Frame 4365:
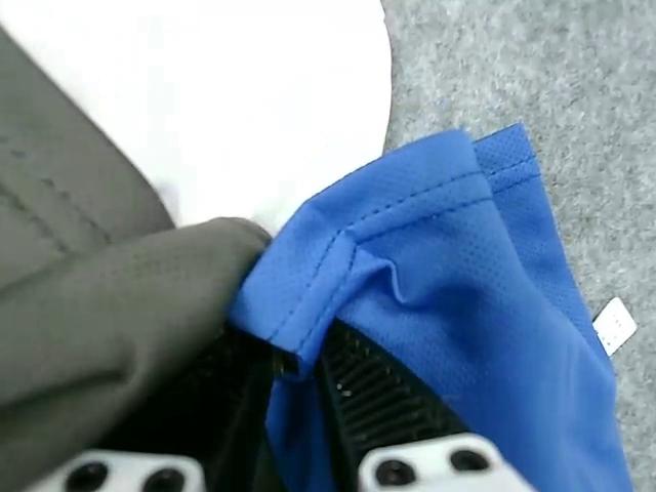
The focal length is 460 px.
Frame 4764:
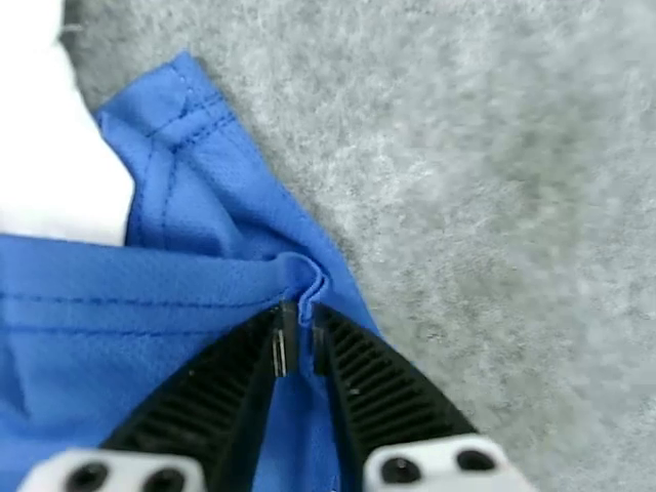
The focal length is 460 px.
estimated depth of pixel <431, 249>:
0.15m
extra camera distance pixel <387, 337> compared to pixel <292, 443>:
0.02m
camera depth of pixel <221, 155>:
0.12m
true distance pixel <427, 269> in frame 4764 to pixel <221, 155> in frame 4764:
0.08m
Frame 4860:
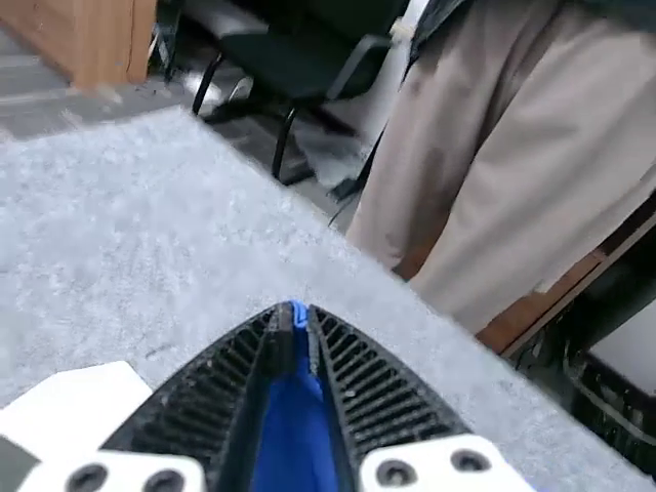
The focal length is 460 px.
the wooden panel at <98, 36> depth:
1.65m
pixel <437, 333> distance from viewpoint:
0.42m
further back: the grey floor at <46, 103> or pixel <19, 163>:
the grey floor at <46, 103>
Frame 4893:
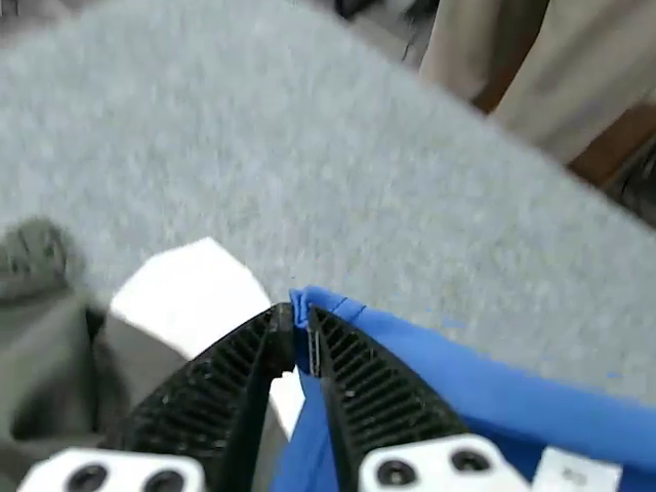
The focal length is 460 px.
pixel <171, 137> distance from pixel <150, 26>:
0.15m
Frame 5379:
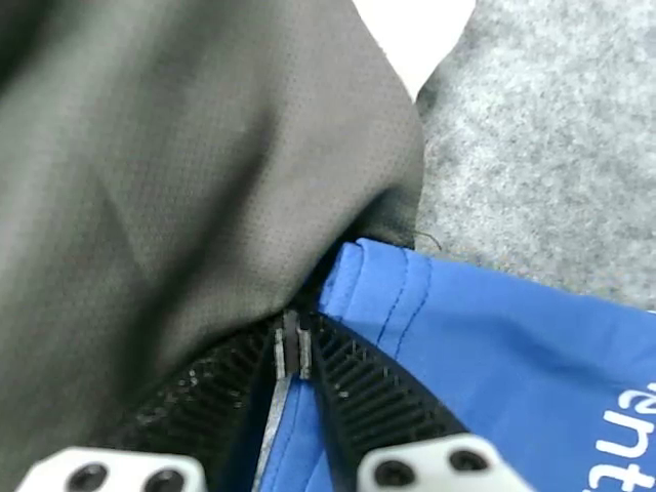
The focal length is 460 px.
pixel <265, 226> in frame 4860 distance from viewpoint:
0.46m
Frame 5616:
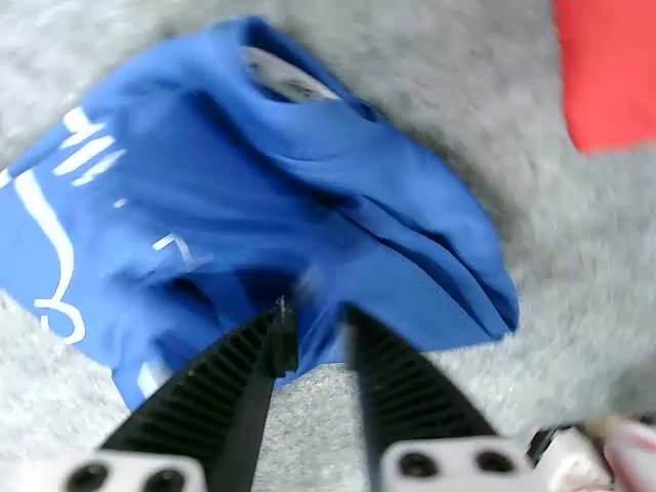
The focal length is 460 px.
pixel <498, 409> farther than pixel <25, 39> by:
0.08m
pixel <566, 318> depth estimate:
0.22m
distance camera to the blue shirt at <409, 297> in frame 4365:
0.13m
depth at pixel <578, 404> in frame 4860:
1.26m
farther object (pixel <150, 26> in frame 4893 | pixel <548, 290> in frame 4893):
pixel <150, 26> in frame 4893
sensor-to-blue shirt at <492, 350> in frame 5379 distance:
0.12m
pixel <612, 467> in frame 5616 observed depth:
0.24m
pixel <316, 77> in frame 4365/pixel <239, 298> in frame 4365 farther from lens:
pixel <316, 77> in frame 4365
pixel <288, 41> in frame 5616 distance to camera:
0.16m
